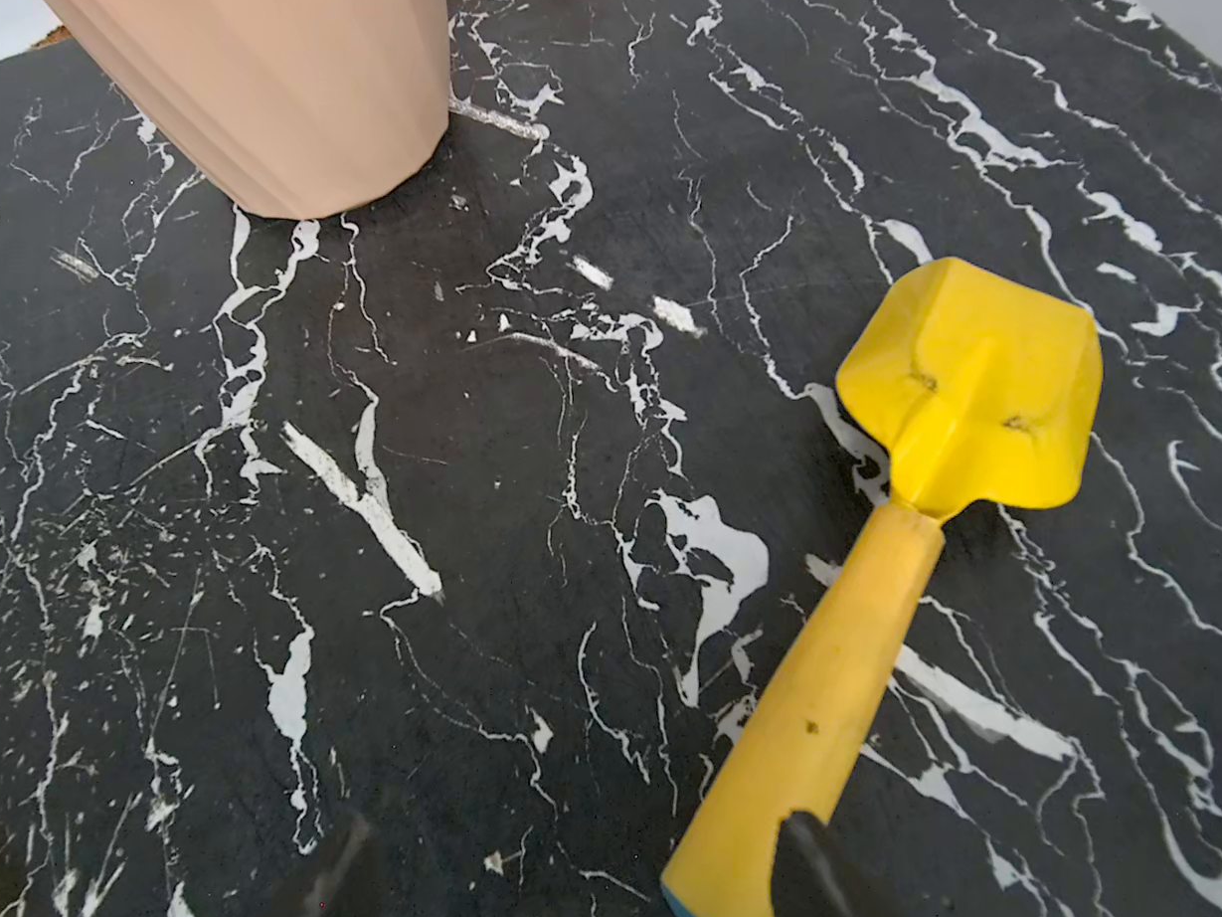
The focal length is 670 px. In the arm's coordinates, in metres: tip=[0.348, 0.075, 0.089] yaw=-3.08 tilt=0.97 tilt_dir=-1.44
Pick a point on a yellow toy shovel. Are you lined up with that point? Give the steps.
Yellow toy shovel: pixel (973, 367)
Where the gripper would land if lowered vertically: (614, 850)
Error right in the image ≈ 0.102 m
Error up in the image ≈ 0.108 m
Image right, in the arm's axes = (cos(yaw), sin(yaw)) = (cos(-3.08), sin(-3.08)) = (-0.998, -0.062)
Image up, in the arm's axes = (-sin(yaw), cos(yaw)) = (0.062, -0.998)
Move = error right · image right + error up · image up = 0.102 · (-0.998, -0.062) + 0.108 · (0.062, -0.998) = (-0.095, -0.114) m
New position = tip + move = (0.348, 0.075) + (-0.095, -0.114) = (0.253, -0.039) m
Length of the move = √((-0.095)² + (-0.114)²) = 0.148 m
Lined up (within 0.02 m)? 0.148 ≥ 0.02, so no
